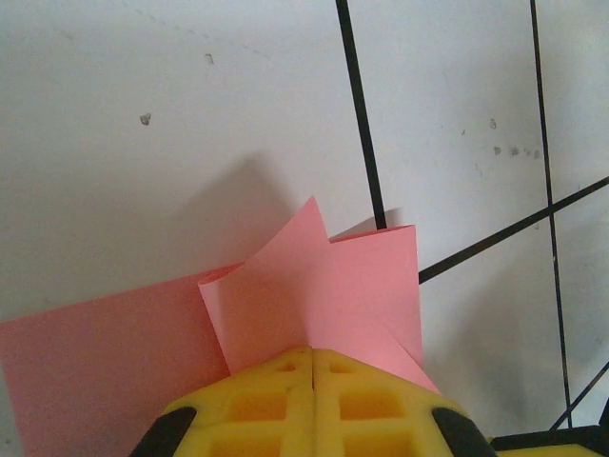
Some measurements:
Find the gripper displacement, left-right and up-down in the camera view, that aligns it with the sheet located at (323, 286). [mm]
=> right 4mm, up 18mm
Compute the distance along the gripper's forward axis from the finger tips to the sheet located at (323, 286). [mm]
=> 10mm
